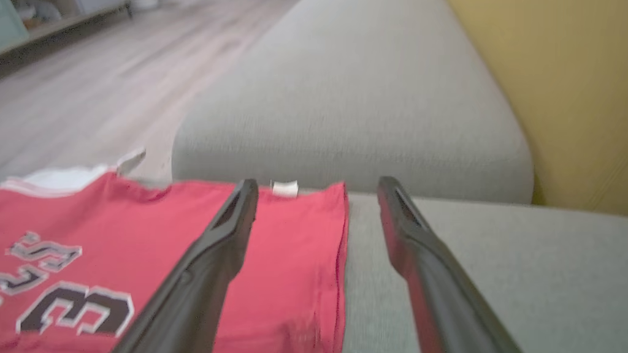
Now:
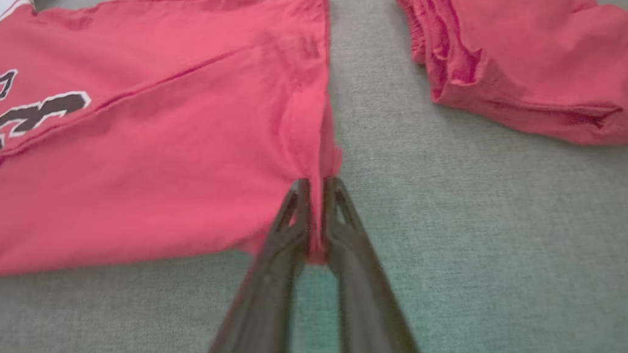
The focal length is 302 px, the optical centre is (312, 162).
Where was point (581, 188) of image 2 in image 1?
out of view
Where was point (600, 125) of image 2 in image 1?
out of view
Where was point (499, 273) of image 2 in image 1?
out of view
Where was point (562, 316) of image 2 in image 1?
out of view
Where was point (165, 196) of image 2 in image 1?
out of view
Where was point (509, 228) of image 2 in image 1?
out of view
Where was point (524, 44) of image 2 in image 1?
out of view
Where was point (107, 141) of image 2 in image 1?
out of view
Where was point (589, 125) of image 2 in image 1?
out of view
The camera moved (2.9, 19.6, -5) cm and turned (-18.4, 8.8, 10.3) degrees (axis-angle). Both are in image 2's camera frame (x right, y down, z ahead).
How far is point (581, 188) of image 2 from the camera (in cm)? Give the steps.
Match in image 1: out of view, so can't triangulate
Depth by eye ≈ 15.8 cm
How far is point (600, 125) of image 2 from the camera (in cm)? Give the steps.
Match in image 1: out of view, so can't triangulate
Depth by eye ≈ 15.7 cm
